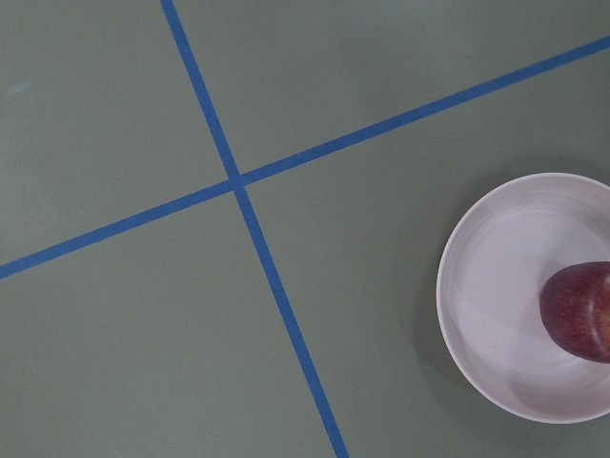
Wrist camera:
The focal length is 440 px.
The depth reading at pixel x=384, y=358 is 372 millimeters.
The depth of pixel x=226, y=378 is 367 millimeters.
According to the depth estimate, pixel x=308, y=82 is 384 millimeters from the camera.
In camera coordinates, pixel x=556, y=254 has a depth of 376 millimeters.
